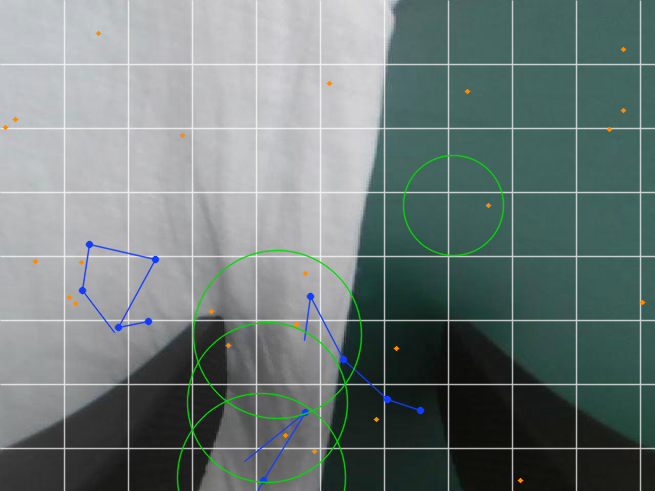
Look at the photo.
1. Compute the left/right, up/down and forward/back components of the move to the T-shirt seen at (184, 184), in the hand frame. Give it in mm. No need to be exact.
34 mm left, 40 mm up and 9 mm forward
